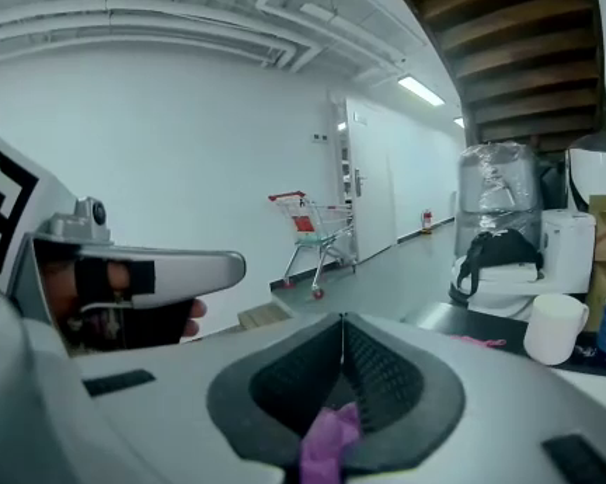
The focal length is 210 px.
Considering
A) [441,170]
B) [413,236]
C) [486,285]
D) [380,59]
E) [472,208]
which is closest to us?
[486,285]

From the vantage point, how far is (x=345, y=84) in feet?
7.123

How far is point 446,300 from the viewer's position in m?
1.344

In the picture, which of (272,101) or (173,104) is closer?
(173,104)

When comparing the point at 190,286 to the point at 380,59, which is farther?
the point at 380,59

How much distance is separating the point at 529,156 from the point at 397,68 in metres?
1.834

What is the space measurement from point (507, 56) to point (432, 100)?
1875 millimetres

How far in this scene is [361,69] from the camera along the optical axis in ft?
6.579

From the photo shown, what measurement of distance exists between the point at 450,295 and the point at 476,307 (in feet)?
1.615

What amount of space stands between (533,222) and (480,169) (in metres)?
0.453

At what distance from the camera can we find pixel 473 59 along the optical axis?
2.999 feet

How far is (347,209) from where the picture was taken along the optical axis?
7.580ft

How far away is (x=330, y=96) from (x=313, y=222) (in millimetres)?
1555

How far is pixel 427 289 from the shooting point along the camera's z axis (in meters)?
1.572

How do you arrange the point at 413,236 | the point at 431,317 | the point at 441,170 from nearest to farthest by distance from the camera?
the point at 431,317, the point at 413,236, the point at 441,170

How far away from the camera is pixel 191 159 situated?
5.119 feet

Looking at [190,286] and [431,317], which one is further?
[431,317]

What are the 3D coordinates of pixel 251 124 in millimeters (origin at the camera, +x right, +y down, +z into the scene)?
(-499, -1041, 1751)

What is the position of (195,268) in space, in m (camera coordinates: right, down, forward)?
(-0.065, 0.017, 0.127)

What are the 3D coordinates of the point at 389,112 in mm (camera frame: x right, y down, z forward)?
(1247, -1942, 2629)

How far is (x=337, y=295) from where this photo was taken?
181.9 centimetres

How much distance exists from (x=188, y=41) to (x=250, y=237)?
68.04 inches

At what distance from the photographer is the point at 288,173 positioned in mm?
2002
